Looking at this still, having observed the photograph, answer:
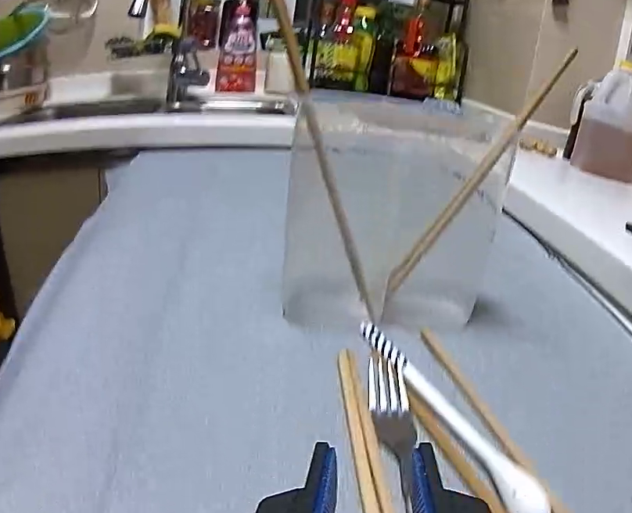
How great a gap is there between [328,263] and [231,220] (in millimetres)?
208

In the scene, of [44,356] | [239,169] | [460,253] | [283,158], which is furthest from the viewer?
[283,158]

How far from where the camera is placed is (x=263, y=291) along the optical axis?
1.228 feet

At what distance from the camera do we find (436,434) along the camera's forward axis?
0.24 metres

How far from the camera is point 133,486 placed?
19.5 centimetres

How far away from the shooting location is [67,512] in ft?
0.57

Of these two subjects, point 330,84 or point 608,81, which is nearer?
point 608,81

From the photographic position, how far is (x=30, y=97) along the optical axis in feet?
3.44

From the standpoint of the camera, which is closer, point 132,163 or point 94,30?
point 132,163

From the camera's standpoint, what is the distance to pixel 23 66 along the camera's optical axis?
1004mm

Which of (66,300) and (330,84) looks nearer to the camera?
(66,300)

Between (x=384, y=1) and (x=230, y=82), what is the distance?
469 millimetres

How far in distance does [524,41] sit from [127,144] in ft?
2.72

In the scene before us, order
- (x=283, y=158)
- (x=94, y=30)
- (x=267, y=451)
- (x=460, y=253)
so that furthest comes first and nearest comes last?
(x=94, y=30)
(x=283, y=158)
(x=460, y=253)
(x=267, y=451)

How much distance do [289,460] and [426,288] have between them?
6.68 inches

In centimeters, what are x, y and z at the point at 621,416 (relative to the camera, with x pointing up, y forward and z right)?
(-10.2, 26.2, 20.4)

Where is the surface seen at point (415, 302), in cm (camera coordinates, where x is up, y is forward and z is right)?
(-3.3, 34.2, 7.2)

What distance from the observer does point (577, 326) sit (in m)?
0.36

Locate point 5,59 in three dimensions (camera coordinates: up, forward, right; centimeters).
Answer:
(51.9, 94.5, -77.7)

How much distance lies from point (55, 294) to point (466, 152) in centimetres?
33.2

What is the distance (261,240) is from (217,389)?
0.22 meters

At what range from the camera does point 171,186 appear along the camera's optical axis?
1.958 ft

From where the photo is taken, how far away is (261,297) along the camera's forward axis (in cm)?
36.6
